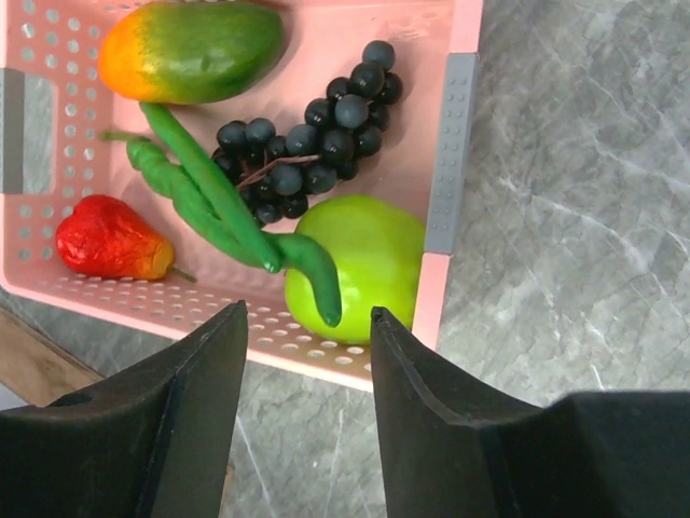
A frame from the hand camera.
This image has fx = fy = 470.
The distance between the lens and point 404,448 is 8.4 cm.
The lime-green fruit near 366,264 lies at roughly 21.6 cm from the camera.
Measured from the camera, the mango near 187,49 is 26.7 cm away.
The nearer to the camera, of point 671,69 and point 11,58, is point 671,69.
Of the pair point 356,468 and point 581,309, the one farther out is point 356,468.
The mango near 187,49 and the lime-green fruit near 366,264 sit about 16.9 cm from each other.
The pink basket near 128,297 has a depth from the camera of 29.1 cm.
